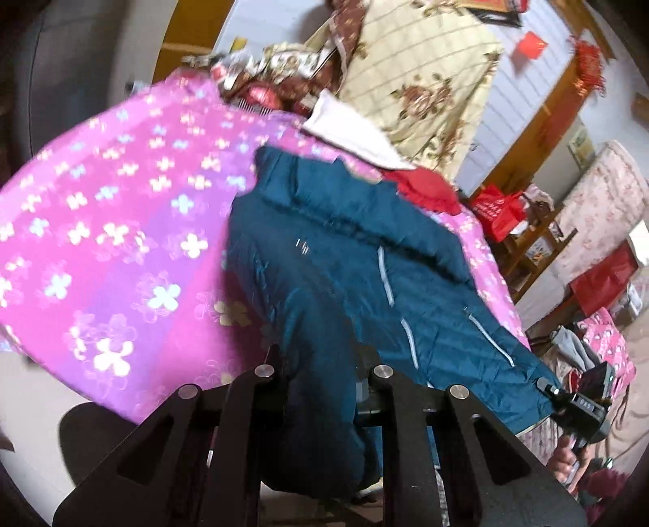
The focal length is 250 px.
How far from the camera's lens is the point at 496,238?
119.9 cm

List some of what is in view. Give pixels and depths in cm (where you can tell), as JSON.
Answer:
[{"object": "pink flowered bedspread", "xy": [101, 243]}, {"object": "white cloth", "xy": [348, 133], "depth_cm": 79.4}, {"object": "red garment", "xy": [425, 186], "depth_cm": 82.4}, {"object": "dark teal puffer jacket", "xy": [365, 263]}, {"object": "cream flowered quilt", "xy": [417, 69], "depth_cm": 81.7}]

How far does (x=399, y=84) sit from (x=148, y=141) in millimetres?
1052

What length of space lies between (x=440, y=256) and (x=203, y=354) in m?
0.429

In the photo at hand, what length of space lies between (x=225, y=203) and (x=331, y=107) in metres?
0.736

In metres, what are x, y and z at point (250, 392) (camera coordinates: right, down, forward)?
(-0.023, 0.042, 0.072)

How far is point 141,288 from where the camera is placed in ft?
0.775

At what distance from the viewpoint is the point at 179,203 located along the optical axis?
0.343m

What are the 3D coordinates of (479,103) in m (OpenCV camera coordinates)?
(0.762, -0.783, 0.830)

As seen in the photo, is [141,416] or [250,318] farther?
[250,318]

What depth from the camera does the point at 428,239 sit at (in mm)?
446

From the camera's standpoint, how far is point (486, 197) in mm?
1354

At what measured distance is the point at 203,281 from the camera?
0.286 meters

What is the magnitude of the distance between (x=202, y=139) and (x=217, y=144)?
43 millimetres

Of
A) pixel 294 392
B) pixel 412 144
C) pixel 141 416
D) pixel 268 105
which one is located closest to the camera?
pixel 294 392

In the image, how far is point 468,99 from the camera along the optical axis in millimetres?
847

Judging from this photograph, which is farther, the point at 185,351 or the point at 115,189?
the point at 115,189

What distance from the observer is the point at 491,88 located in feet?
2.954
